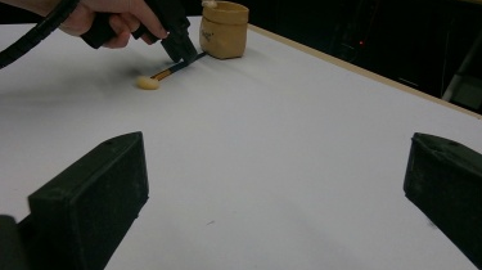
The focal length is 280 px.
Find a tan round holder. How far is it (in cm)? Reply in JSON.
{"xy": [224, 21], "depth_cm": 42.4}
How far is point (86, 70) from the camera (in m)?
0.364
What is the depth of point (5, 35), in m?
0.428
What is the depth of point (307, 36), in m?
1.931
